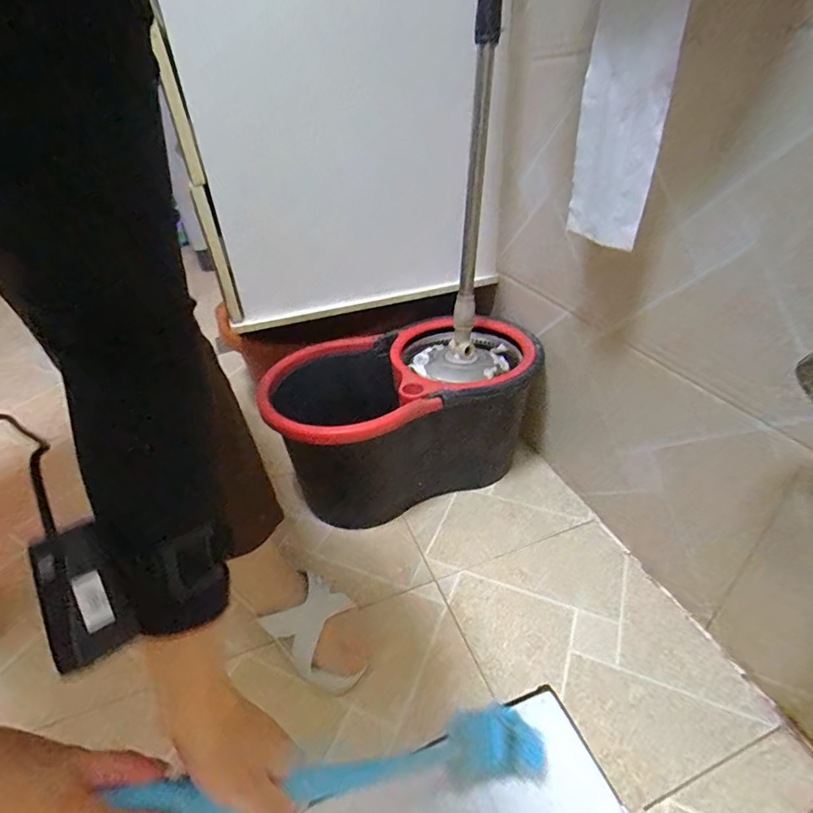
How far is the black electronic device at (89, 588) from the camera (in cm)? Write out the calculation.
Endpoints: (53, 532), (102, 659)
True size ~ 6.9 cm
Apparent size = sqrt((102 - 53)**2 + (659 - 532)**2) = 136 px
Focal length ~ 460 px
Distance = focal length * true size / apparent size = 460 * 6.9 / 136 = 23.3 cm
